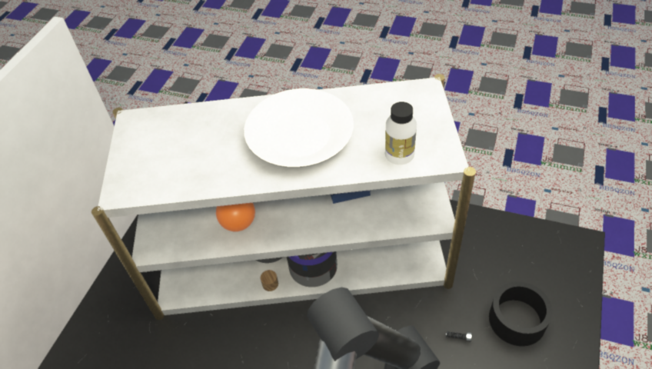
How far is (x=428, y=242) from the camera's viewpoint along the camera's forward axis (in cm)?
110.1

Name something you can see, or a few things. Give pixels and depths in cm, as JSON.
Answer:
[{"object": "bolt", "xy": [460, 335], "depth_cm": 98.7}, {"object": "plate", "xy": [298, 127], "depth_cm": 89.3}, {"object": "bottle", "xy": [400, 134], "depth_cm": 79.2}]

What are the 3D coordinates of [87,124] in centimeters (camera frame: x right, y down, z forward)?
(-52.1, -13.0, 129.4)

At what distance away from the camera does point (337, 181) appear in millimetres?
827

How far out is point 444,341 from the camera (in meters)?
0.995

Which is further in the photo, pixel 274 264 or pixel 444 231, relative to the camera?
pixel 274 264

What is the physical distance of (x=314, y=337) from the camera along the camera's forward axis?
1.014 metres

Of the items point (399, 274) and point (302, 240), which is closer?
point (302, 240)

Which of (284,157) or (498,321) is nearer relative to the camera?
(284,157)

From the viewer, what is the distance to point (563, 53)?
2.558m

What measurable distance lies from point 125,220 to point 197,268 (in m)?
0.504

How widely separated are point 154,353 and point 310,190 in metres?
0.433

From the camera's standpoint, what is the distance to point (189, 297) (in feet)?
3.474

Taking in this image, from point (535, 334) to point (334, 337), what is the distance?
17.49 inches

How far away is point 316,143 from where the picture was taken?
2.855ft

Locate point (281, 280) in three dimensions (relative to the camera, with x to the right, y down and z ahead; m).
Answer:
(-0.080, 0.174, 1.068)

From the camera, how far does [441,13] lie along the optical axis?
110.11 inches

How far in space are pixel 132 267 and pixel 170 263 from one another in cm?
5.7
